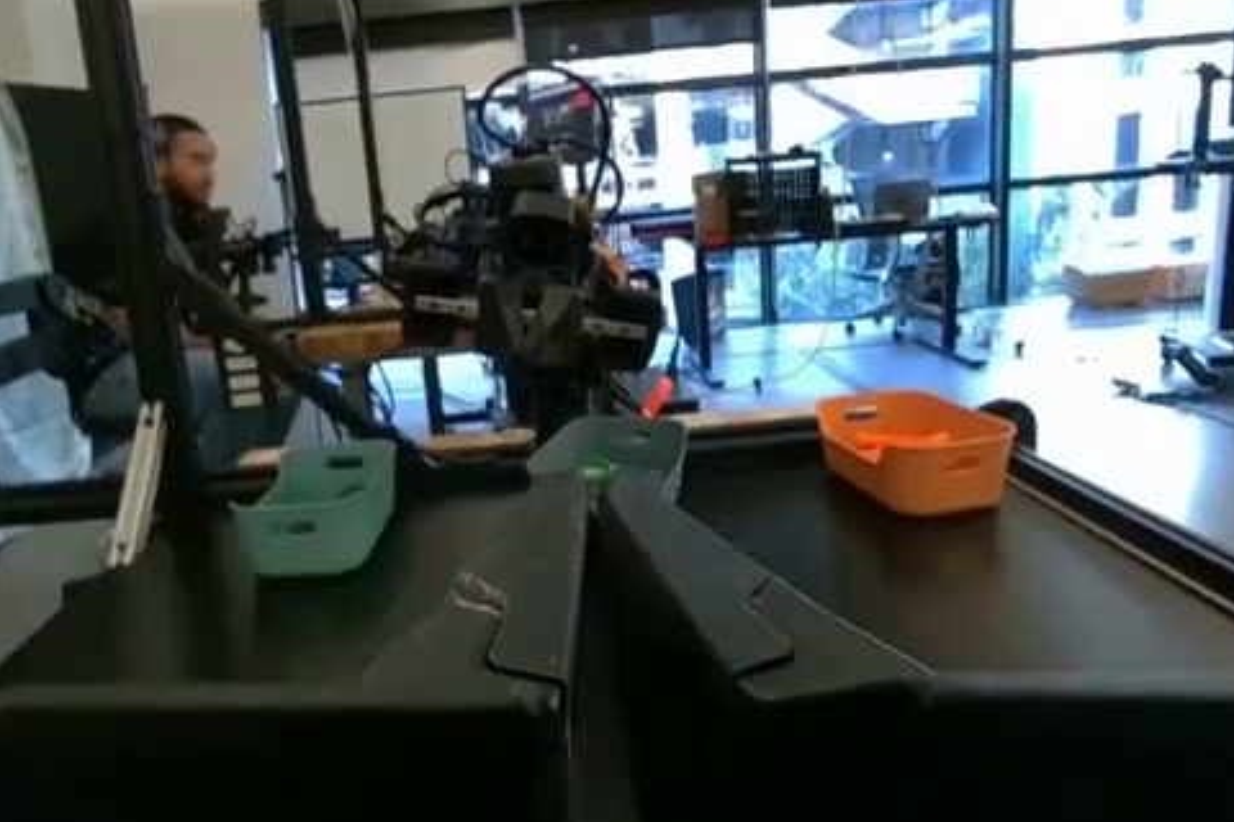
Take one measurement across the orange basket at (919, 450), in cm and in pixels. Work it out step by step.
Physical size: about 13.6 cm
Edges: (826, 453), (1009, 453)
Apparent size = 1009 - 826 = 183 px
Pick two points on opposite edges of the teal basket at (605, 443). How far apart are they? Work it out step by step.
Physical size: about 11.1 cm
Edges: (552, 441), (682, 460)
Apparent size = sqrt((682 - 552)^2 + (460 - 441)^2) = 131 px
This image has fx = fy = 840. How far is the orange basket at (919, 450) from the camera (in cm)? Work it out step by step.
Depth = focal length * physical size / apparent size = 840 * 13.6 / 183 = 62.4 cm
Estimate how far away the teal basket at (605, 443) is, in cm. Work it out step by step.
Depth = focal length * physical size / apparent size = 840 * 11.1 / 131 = 71.2 cm
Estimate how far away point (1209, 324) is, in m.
3.56
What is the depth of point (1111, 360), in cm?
382.6
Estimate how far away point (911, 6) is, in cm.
457.8
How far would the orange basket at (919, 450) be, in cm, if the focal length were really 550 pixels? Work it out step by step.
Depth = focal length * physical size / apparent size = 550 * 13.6 / 183 = 40.9 cm
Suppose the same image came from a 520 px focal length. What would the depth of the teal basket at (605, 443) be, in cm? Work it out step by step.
Depth = focal length * physical size / apparent size = 520 * 11.1 / 131 = 44.1 cm
